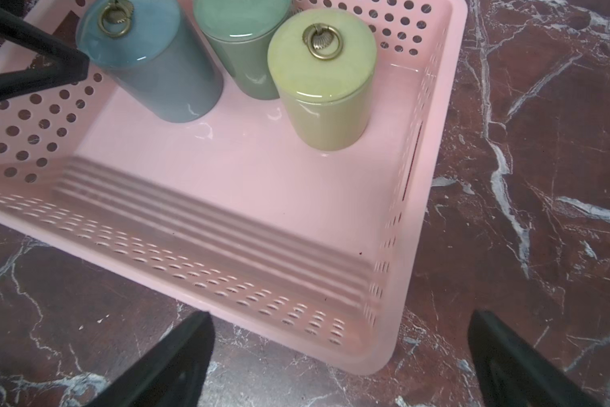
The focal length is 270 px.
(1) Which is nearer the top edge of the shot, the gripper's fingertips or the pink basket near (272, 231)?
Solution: The pink basket near (272, 231)
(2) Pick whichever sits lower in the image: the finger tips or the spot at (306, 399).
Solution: The spot at (306, 399)
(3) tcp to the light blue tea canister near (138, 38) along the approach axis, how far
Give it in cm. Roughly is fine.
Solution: Roughly 15 cm
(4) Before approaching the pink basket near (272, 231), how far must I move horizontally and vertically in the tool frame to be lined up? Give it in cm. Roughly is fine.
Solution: Left by 6 cm, down by 7 cm
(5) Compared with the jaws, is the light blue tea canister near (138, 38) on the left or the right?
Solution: Left
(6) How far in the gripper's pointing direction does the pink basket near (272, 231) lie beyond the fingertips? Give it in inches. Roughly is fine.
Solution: Roughly 5 in
